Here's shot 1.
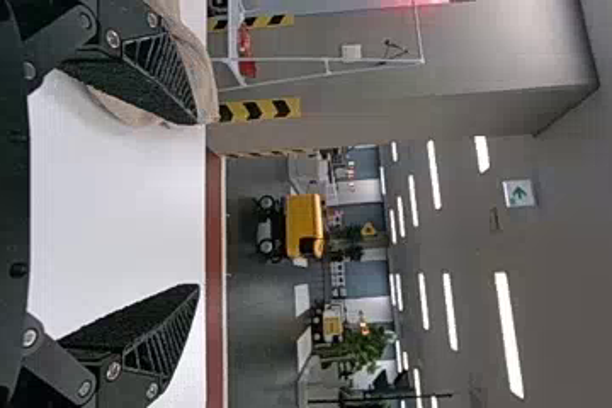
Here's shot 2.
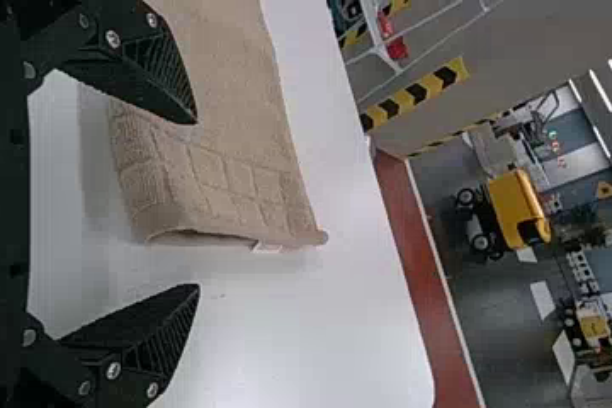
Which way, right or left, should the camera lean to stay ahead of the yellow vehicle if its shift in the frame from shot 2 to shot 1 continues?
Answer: left
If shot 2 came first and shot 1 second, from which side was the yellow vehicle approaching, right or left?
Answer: right
